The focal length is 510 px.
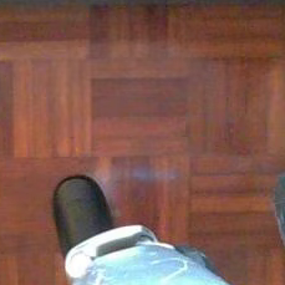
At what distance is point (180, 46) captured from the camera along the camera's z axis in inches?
26.75

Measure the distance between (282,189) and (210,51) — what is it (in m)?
0.595

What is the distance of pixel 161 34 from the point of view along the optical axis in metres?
0.676

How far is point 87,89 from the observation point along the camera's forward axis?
0.669 m

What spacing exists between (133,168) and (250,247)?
19.0 cm

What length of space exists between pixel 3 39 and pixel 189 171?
1.004 feet

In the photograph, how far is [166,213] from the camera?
0.677 m

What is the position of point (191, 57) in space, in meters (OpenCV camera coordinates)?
(0.063, -0.113, 0.681)

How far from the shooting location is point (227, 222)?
68.6 cm

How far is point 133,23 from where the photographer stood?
2.205 ft

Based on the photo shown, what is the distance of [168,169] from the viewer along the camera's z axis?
678 millimetres

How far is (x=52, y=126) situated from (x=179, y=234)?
0.737 ft

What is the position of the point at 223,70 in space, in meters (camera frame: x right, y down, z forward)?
(0.106, -0.096, 0.685)

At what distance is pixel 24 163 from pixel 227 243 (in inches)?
11.59

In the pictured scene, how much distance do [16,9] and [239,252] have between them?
442mm

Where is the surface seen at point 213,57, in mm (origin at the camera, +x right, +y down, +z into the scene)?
(92, -113, 684)

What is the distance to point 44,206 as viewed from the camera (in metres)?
0.666

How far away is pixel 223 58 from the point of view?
0.685 metres
